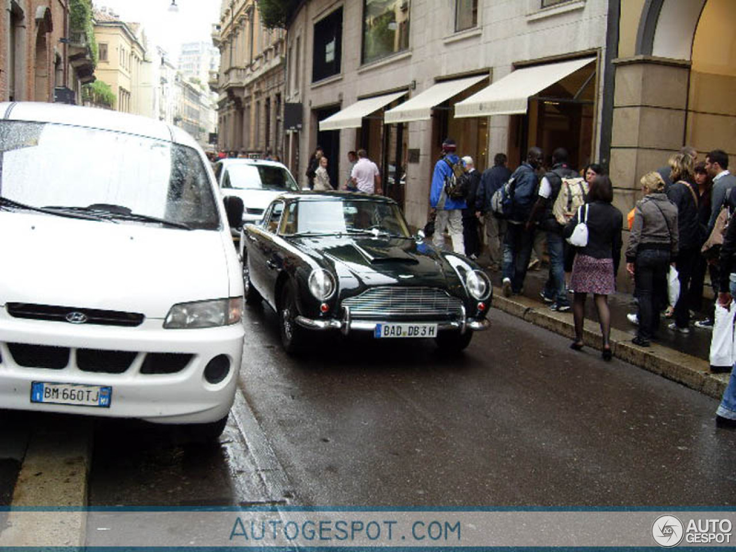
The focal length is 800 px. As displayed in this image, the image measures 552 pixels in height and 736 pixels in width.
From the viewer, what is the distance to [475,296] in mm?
7191

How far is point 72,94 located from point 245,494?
22.8 metres

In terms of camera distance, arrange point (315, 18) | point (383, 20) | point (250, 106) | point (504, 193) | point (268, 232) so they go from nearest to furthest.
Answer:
point (268, 232), point (504, 193), point (383, 20), point (315, 18), point (250, 106)

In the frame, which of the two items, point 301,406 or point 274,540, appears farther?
point 301,406

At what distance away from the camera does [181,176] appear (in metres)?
5.42

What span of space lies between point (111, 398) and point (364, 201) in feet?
16.1

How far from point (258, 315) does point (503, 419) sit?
414 centimetres

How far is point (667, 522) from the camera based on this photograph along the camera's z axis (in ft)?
13.4

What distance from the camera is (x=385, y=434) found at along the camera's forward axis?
5230 millimetres

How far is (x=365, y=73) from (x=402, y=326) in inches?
714

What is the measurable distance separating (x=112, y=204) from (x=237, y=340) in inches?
51.4

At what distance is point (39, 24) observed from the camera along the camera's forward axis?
965 inches

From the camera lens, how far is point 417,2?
1955 cm

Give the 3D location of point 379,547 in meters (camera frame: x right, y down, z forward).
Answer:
(0.05, 1.24, 3.65)

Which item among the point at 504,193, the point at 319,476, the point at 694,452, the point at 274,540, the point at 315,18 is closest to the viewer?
the point at 274,540

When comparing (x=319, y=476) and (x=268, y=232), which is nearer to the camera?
(x=319, y=476)

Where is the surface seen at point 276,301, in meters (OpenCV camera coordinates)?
(-0.87, 0.25, 7.67)

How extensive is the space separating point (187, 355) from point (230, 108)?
191 ft

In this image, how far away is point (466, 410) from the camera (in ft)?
19.4

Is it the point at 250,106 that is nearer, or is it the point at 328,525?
the point at 328,525

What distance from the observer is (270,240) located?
820cm

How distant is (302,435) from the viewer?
5.12m

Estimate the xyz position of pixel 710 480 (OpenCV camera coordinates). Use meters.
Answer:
(2.04, 1.22, 4.75)
